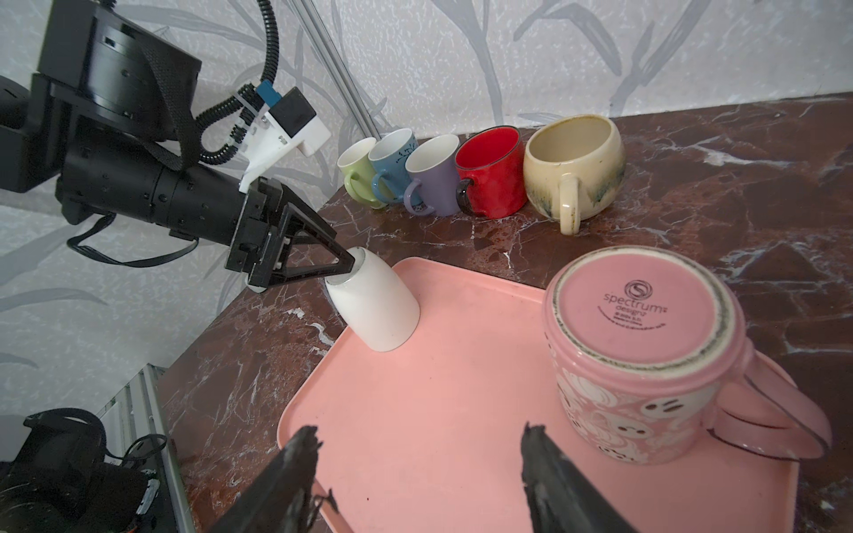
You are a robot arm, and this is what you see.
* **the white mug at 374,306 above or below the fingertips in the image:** above
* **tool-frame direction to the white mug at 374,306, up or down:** down
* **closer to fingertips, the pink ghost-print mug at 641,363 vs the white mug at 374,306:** pink ghost-print mug
